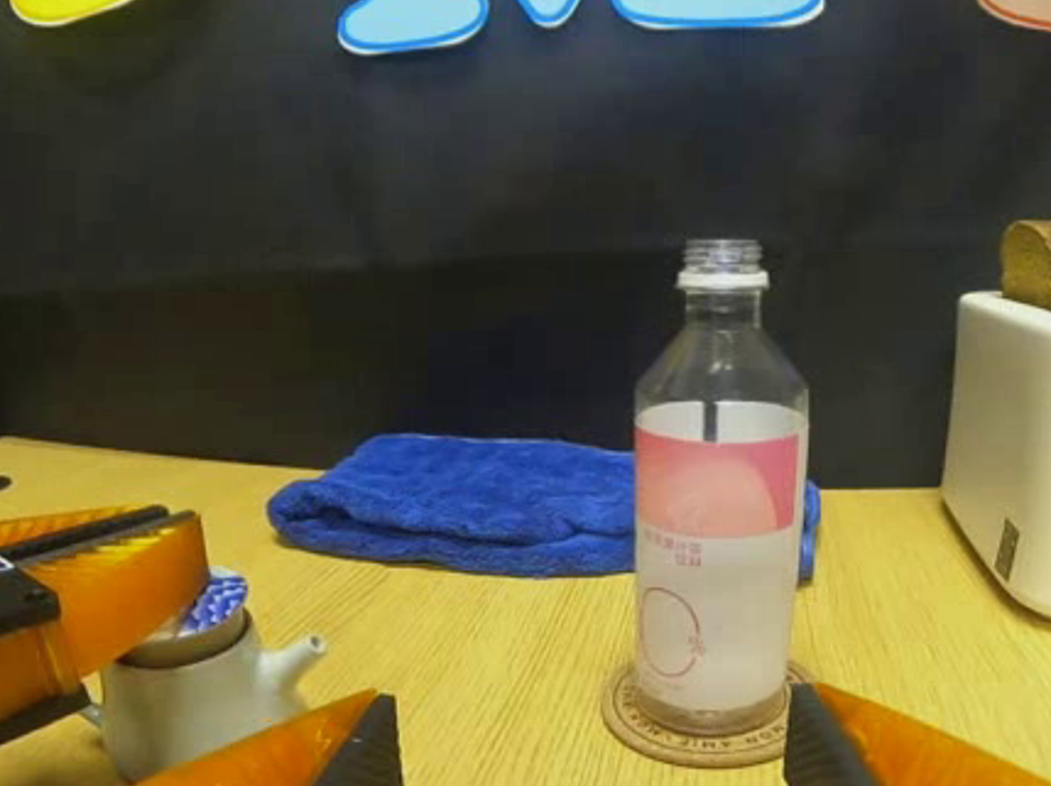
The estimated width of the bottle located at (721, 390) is 5.0 cm.
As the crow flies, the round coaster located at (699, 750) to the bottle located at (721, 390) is 14.1 cm.
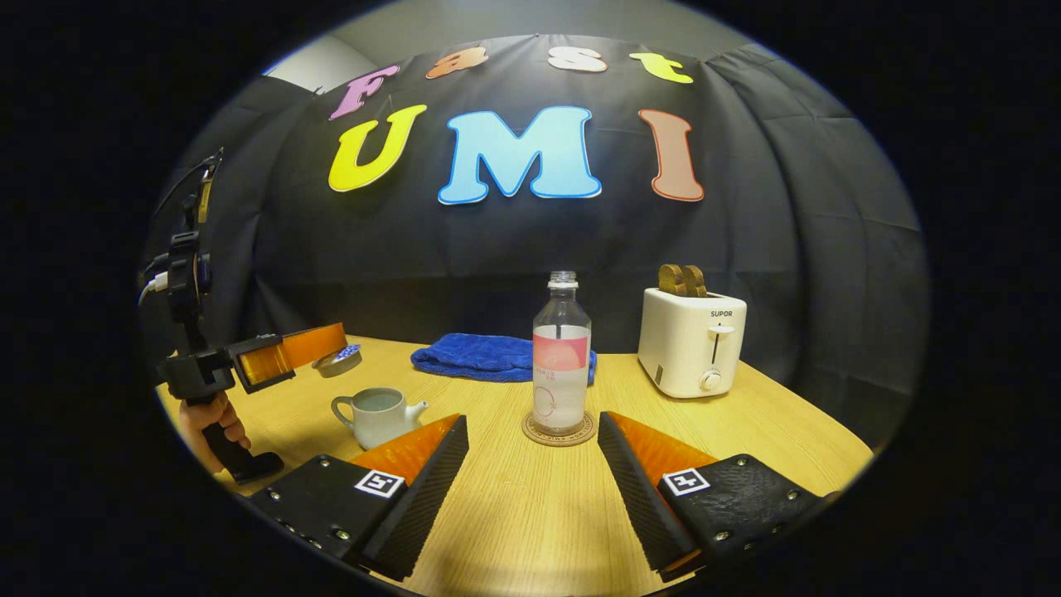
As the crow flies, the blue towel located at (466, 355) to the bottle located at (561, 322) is 24.8 cm.
